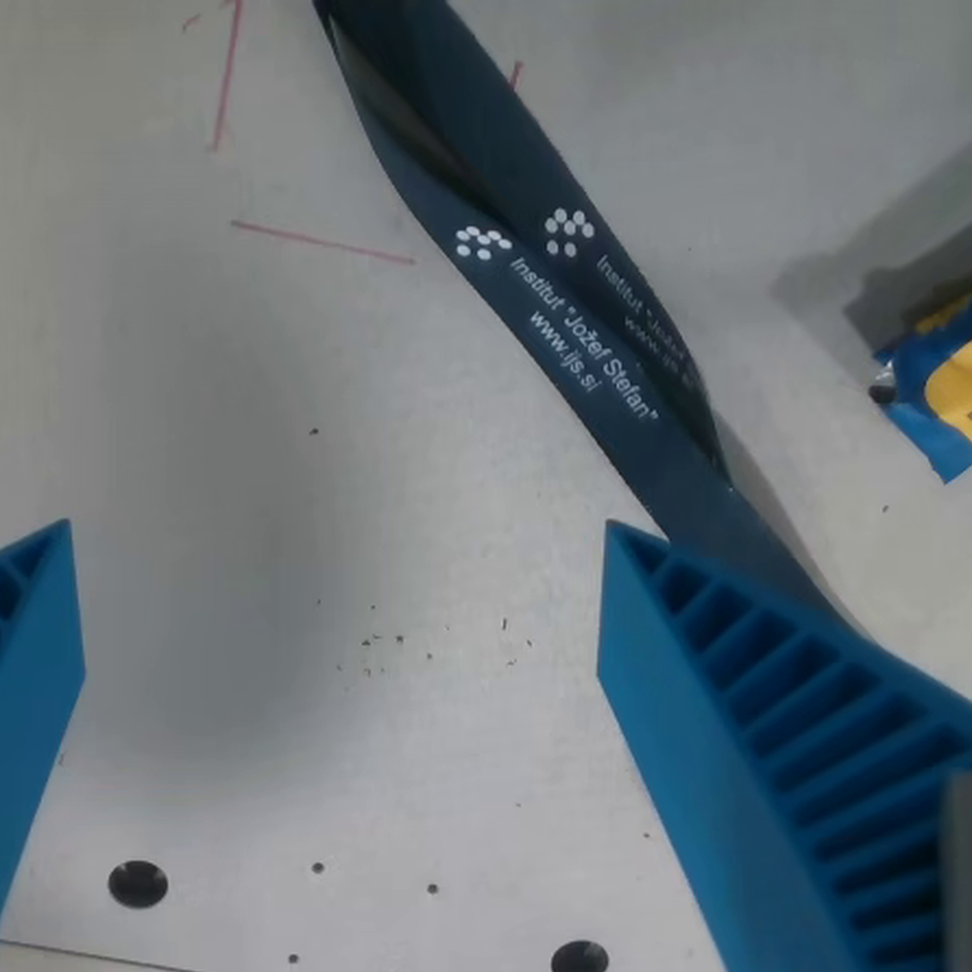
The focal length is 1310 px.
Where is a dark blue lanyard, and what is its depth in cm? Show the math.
Position in the image: (467, 158)
Edges: (523, 343), (634, 266)
Apparent span = √((634 − 523)² + (343 − 266)²) = 135 px
Actual span ≈ 3.2 cm
Distance from the camera = focal length × actual span / apparent span = 1310 × 3.2 / 135 = 31.1 cm
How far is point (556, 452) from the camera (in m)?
0.344
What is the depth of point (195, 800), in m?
0.390
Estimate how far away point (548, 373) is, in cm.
33.2
